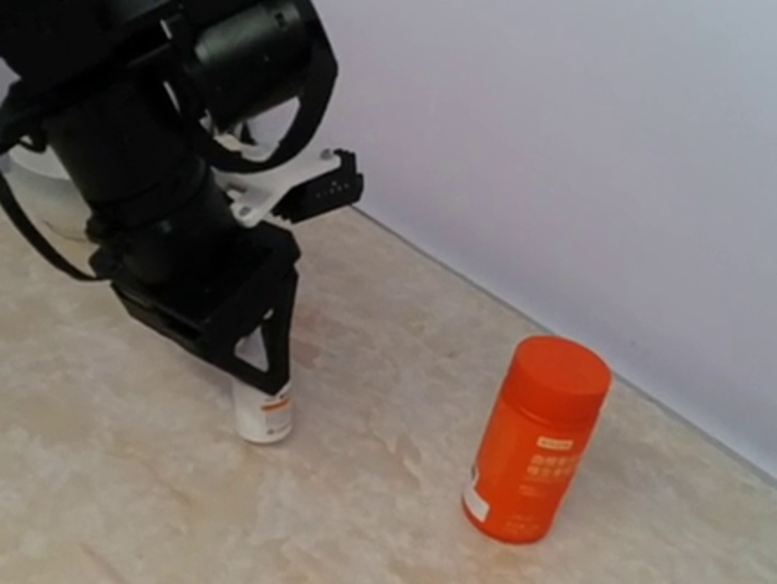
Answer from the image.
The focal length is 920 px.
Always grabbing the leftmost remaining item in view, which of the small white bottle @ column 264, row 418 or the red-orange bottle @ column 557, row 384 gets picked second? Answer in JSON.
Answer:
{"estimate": "the red-orange bottle"}
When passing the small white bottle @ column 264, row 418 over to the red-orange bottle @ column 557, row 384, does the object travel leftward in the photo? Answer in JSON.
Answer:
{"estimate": "no"}
